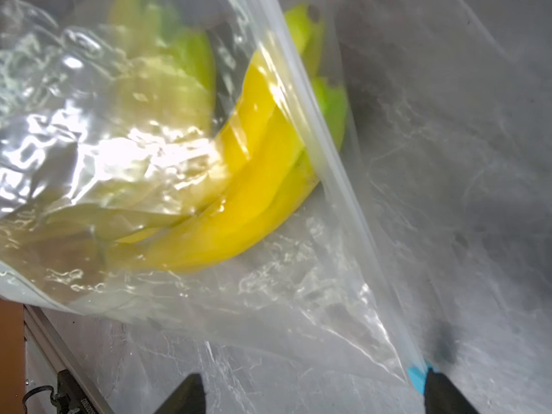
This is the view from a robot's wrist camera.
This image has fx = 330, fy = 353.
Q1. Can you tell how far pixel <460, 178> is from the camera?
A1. 126 millimeters

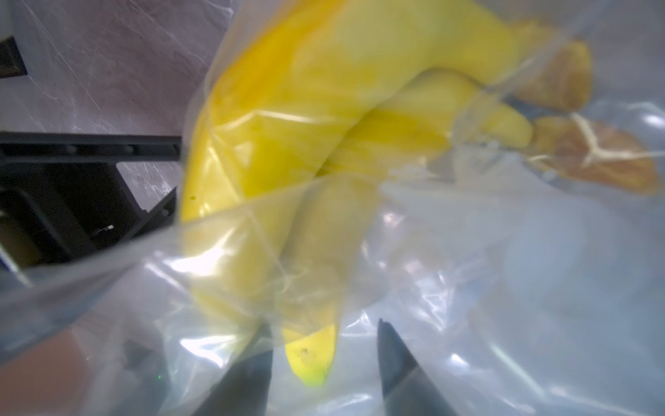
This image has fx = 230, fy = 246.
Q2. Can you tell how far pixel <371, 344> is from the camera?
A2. 180 millimeters

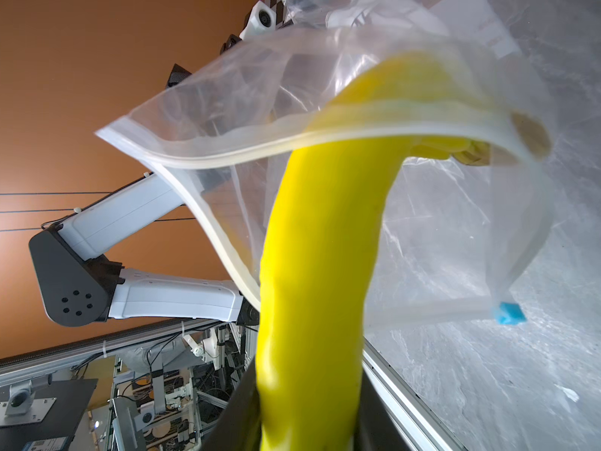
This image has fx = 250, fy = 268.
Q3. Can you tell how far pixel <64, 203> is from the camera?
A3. 562 millimeters

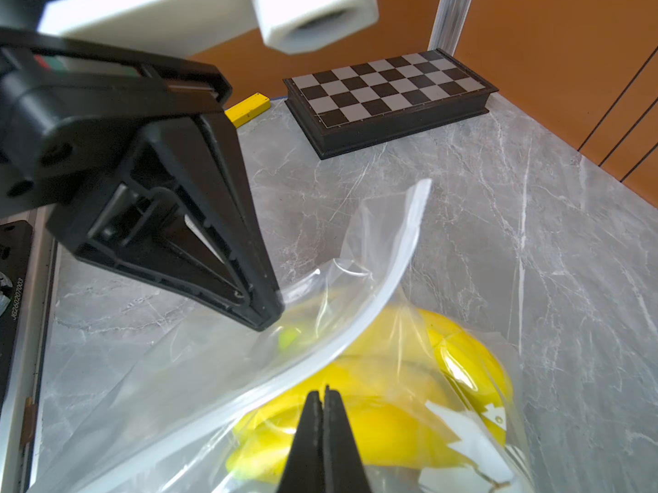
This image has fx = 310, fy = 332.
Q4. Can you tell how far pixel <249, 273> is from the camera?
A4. 116 millimeters

